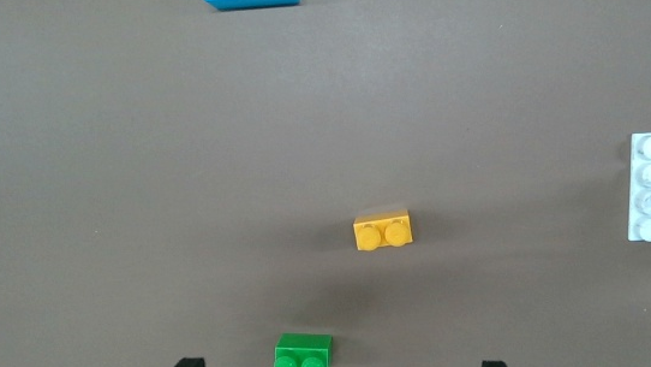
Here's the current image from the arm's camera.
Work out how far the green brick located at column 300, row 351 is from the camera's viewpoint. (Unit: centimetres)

54.2 centimetres

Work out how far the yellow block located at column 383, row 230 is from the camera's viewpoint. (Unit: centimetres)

51.5 centimetres

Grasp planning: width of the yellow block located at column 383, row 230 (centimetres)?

3.4 centimetres

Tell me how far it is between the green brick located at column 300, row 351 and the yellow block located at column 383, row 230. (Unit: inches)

6.9 inches

